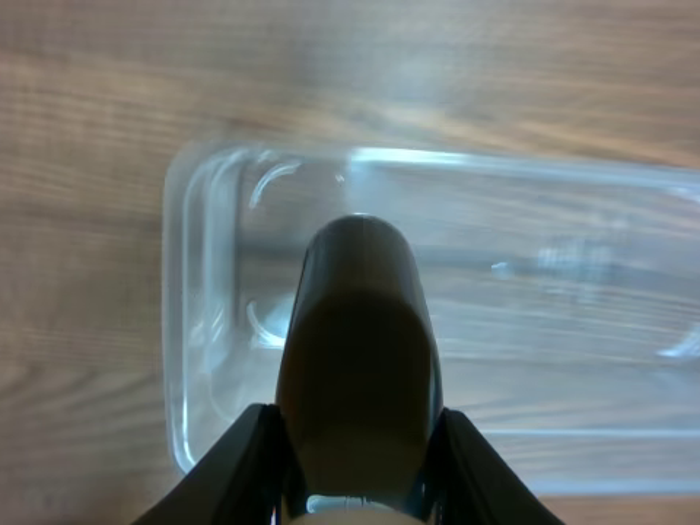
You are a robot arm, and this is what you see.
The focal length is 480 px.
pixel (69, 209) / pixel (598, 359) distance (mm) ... 313
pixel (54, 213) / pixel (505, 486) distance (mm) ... 249
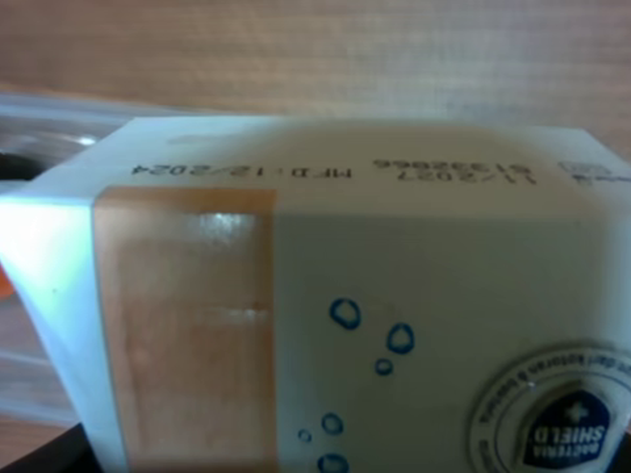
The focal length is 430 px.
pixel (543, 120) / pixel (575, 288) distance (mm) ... 218
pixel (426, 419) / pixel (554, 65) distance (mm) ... 234
